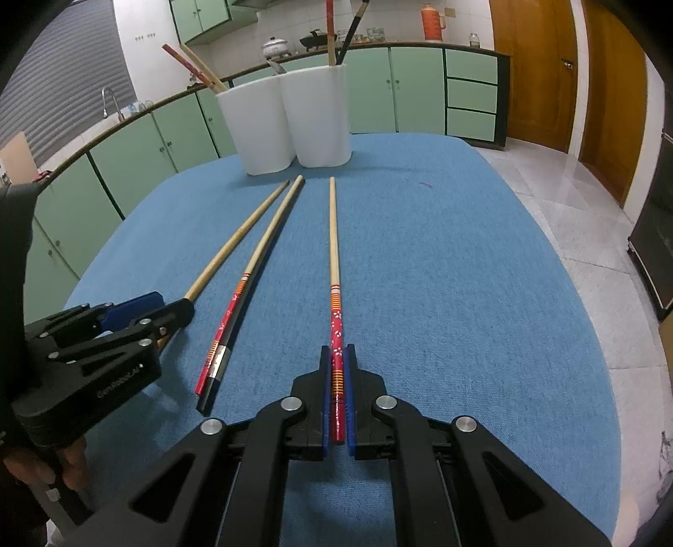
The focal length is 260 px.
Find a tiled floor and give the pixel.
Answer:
[589,219]

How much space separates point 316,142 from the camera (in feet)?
0.85

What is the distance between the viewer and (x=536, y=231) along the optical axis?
167mm

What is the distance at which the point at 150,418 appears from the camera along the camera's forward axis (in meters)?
0.11

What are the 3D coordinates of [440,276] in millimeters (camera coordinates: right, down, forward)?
(65, -6, 152)

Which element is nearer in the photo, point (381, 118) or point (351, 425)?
point (351, 425)

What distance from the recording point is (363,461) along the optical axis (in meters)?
0.09

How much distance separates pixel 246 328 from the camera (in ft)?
0.49

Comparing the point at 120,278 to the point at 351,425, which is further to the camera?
the point at 120,278

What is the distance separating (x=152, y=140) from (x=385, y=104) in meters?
1.59

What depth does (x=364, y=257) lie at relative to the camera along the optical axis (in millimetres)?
173

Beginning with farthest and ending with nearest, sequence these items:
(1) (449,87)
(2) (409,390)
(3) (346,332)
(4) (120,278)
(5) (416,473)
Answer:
1. (1) (449,87)
2. (4) (120,278)
3. (3) (346,332)
4. (2) (409,390)
5. (5) (416,473)

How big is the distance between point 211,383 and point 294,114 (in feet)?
0.88

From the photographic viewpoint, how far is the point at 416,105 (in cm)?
144.3

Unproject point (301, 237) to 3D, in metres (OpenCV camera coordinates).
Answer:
(-0.027, -0.038, 0.198)

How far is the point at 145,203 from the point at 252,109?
0.30 meters

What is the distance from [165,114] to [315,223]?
1.75 metres

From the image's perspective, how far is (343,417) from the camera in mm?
104
